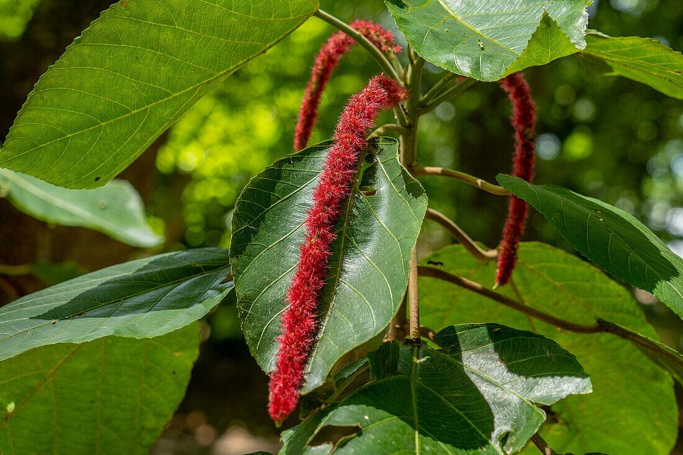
- Say how much deeper the green plant stem at (461, 178) sits than the fuzzy red flower tassel at (322, 239). Report lengths in inches.
- About 5.2 inches
- How far does the glossy green leaf at (452, 395) lie from the point of view of this shot (inches)?
- About 16.5 inches
- I'm checking: the leaf with holes at (349, 262) further than 10 inches from the camera? Answer yes or no.
- Yes
- Guess how far the spot at pixel (92, 46) is from the lens. Report lengths in inches.
- About 18.4 inches
- depth of the spot at pixel (338, 223)
Report lengths in inches.
- About 17.0 inches
- Say the depth of the spot at pixel (146, 23). Report lengths in inches.
- About 18.4 inches
- Report the depth value at the spot at pixel (98, 81). Report lengths in inches.
- About 18.8 inches
